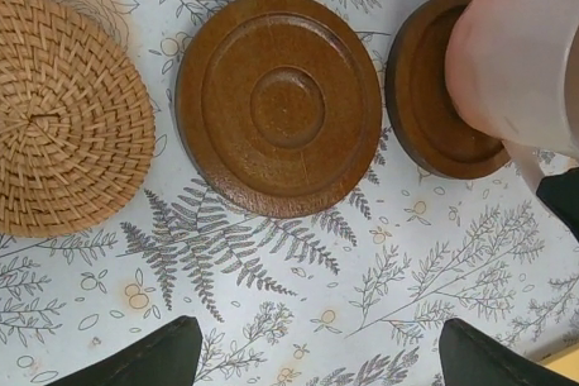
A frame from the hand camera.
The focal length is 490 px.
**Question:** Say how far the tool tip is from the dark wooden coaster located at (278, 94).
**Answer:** 14.5 centimeters.

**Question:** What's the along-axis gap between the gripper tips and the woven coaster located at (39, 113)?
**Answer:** 9.9 centimeters.

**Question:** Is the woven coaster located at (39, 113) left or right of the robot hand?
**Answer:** Left.

